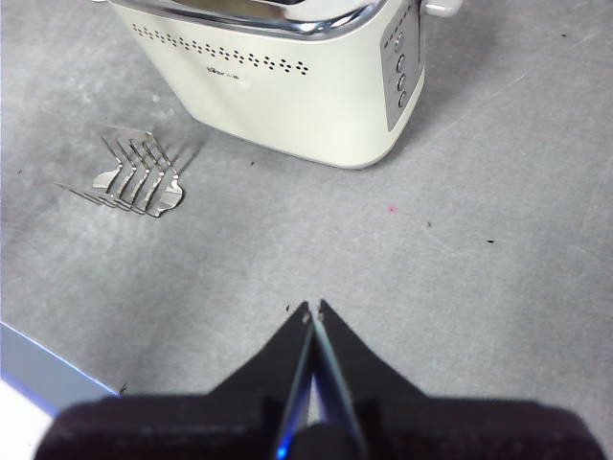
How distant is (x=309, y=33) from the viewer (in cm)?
27.7

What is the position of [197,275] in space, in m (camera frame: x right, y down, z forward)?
(-0.114, 0.046, 0.423)

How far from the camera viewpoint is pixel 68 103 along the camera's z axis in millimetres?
570

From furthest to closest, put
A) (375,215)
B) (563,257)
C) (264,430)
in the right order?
(375,215)
(563,257)
(264,430)

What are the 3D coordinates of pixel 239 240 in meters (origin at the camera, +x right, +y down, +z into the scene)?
(-0.074, 0.011, 0.429)

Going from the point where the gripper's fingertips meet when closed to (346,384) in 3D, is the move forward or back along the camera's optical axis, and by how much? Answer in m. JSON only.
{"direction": "back", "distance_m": 0.040}

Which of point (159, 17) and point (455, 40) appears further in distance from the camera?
point (455, 40)

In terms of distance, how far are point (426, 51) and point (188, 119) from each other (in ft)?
0.927

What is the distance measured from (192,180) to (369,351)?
40.9 cm

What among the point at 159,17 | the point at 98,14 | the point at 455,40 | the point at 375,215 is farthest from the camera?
the point at 98,14

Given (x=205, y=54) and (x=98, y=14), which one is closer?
(x=205, y=54)

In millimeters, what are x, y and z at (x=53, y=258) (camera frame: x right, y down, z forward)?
(-282, 32, 470)

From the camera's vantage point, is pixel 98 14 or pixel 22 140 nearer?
pixel 22 140

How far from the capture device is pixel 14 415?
0.404 metres

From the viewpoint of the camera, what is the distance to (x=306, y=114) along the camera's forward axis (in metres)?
0.356

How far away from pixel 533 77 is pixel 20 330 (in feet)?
1.892

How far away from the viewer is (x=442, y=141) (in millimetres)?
425

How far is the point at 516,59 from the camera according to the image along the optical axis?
0.446m

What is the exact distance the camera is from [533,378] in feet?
1.066

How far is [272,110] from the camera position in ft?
1.224

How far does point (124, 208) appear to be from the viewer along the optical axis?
475 mm

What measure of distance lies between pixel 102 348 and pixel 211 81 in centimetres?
26.8

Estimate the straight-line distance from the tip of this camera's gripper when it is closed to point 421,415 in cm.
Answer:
6.9

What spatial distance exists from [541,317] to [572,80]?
24.0 cm

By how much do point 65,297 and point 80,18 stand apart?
0.442 metres

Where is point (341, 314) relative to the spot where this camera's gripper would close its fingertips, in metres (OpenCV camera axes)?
(0.023, 0.046, 0.253)

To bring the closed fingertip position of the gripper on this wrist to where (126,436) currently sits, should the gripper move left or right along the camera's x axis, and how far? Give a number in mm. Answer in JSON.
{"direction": "left", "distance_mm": 24}
